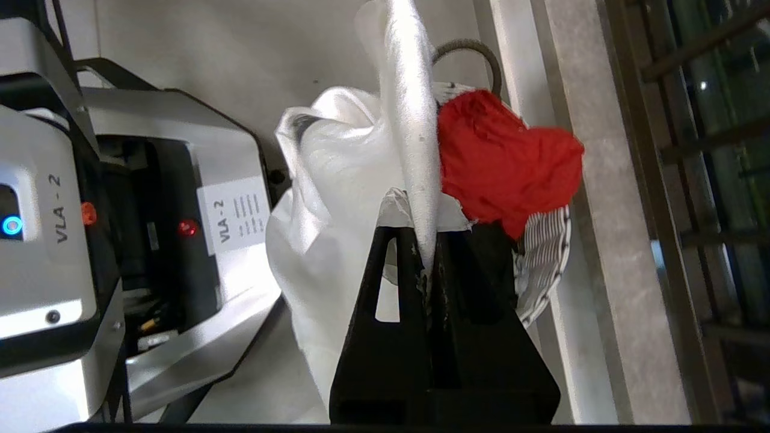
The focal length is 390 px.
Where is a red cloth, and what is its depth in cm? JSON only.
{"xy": [512, 164], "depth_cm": 50.5}
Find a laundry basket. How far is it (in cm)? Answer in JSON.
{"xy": [541, 260], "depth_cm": 57.7}
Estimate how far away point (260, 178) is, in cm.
60.6
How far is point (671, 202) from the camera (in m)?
0.566
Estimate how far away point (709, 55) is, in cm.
51.4
